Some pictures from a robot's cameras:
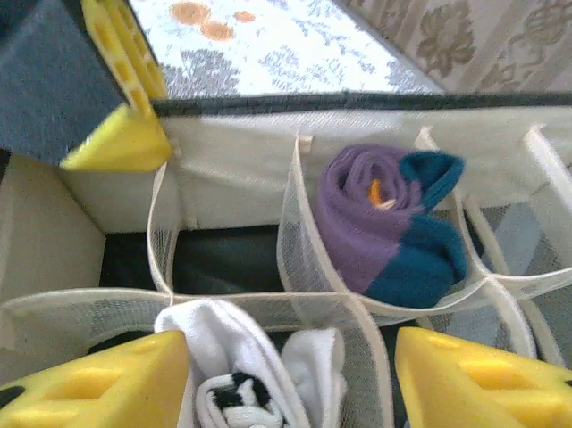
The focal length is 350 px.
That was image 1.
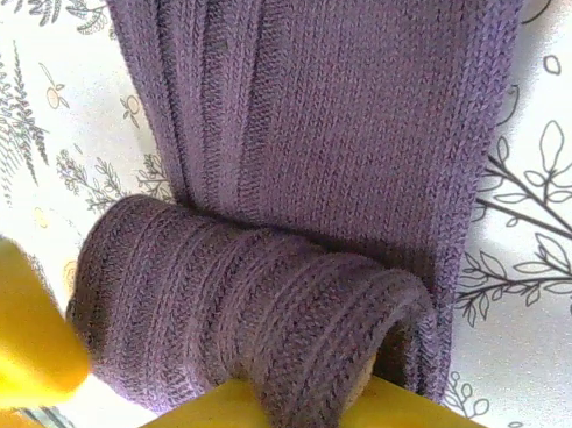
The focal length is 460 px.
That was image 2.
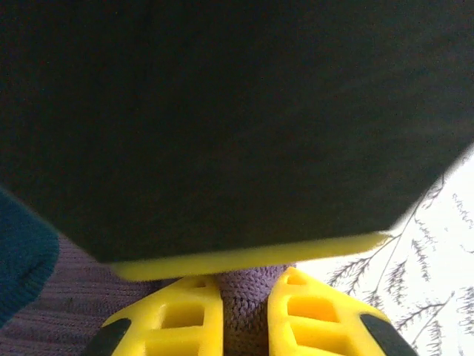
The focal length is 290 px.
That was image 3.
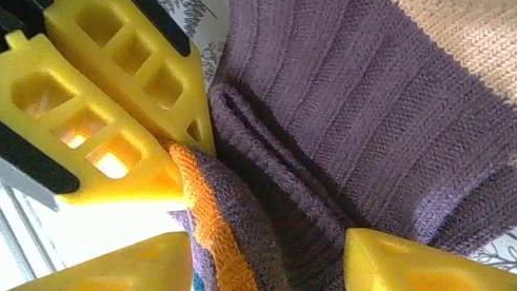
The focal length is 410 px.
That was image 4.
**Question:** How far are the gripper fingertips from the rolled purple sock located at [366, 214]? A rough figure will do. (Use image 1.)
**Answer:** 6 centimeters

